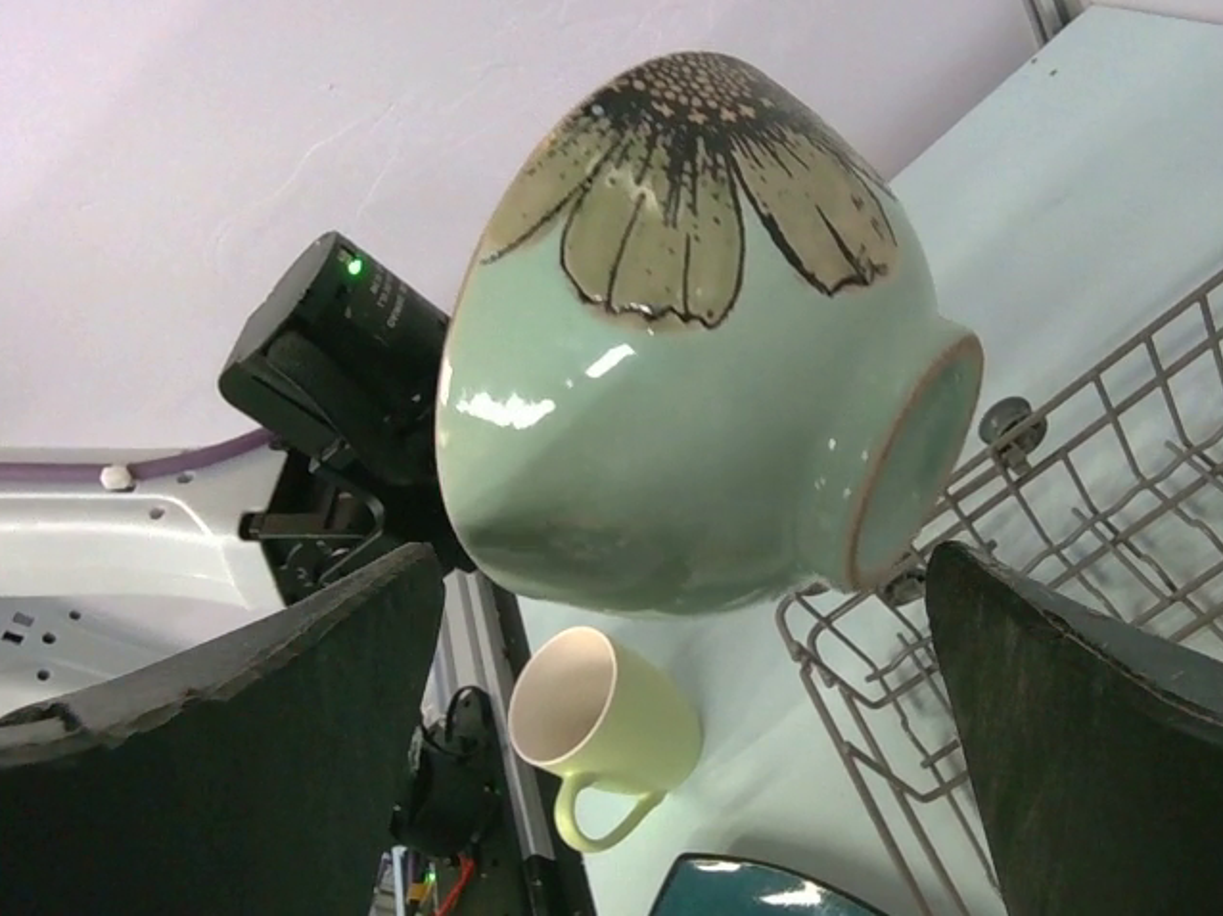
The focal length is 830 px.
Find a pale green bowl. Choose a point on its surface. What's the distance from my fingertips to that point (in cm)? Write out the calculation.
Where the fingertips would meet: pixel (679, 556), depth ≈ 14.9 cm
Pale green bowl: pixel (669, 399), depth ≈ 12.9 cm
Forward = object depth − fingertip depth = 12.9 − 14.9 = -2.0 cm
Right of the fingertips ≈ -0.1 cm
Down from the fingertips ≈ -2.7 cm
Total distance = √(forward² + right² + down²) = √((-2.0)² + (-0.1)² + (-2.7)²) = 3.4 cm
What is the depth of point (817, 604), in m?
0.526
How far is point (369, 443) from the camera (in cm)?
28.7
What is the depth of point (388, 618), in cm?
12.2
